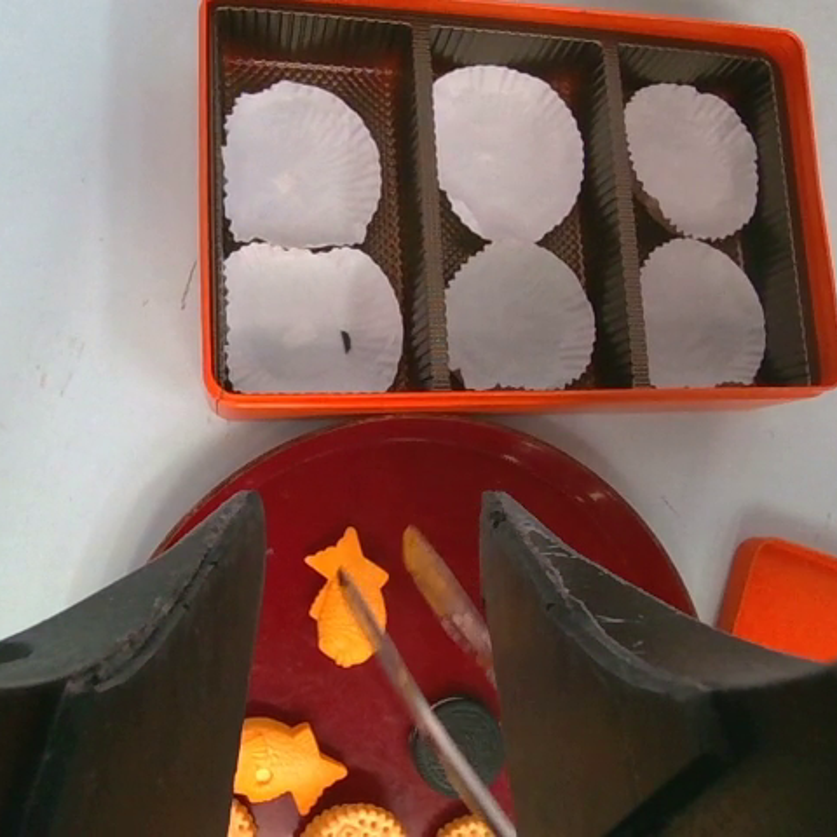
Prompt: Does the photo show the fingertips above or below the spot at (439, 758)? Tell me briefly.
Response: In the photo, the fingertips are above the spot at (439, 758).

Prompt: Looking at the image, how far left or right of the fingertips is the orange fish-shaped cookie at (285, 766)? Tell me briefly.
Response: From here, 41mm left.

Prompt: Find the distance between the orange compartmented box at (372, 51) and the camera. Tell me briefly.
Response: Its depth is about 392mm.

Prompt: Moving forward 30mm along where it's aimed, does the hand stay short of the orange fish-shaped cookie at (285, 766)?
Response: no

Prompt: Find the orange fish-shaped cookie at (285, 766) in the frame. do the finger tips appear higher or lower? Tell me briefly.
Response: In the frame, the finger tips appear higher than the orange fish-shaped cookie at (285, 766).

